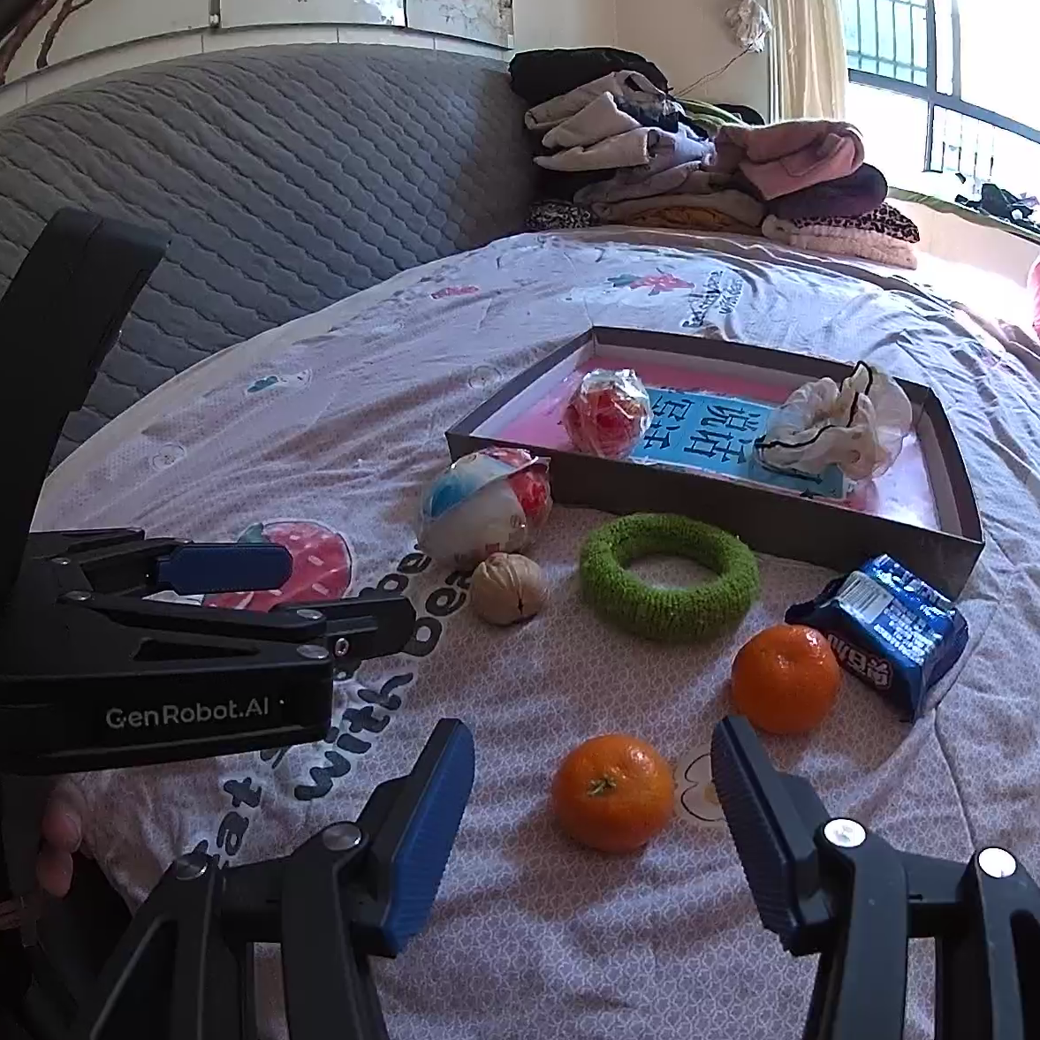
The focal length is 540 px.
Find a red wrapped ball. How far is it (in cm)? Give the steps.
Pixel: (604, 414)
Edges: (570, 399), (649, 424)
Apparent size = √((649 - 570)² + (424 - 399)²) = 83 px
Physical size ≈ 4.7 cm
Distance from the camera = focal length · physical size / apparent size = 540 · 4.7 / 83 = 30.6 cm
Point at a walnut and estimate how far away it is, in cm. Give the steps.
Pixel: (507, 588)
Edges: (469, 589), (549, 589)
Apparent size = 549 - 469 = 80 px
Physical size ≈ 3.3 cm
Distance from the camera = focal length · physical size / apparent size = 540 · 3.3 / 80 = 22.3 cm
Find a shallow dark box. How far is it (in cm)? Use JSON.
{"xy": [779, 516], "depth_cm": 25.0}
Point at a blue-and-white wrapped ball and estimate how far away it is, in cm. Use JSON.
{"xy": [485, 503], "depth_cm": 22.8}
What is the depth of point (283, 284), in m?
0.654
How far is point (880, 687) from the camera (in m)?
0.191
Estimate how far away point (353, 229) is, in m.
0.744
